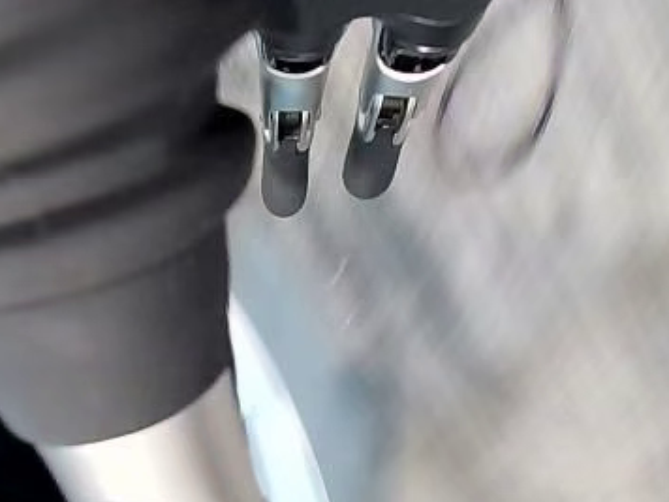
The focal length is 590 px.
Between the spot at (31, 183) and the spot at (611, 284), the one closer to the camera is the spot at (31, 183).
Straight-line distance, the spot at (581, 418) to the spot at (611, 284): 0.13 m.
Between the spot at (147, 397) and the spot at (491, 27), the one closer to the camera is the spot at (147, 397).
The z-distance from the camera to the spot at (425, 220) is 0.56 m.
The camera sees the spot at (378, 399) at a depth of 0.60 m.
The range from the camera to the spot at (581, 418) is 0.59 m.
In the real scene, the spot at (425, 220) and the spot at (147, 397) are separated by 0.50 m, point to point.
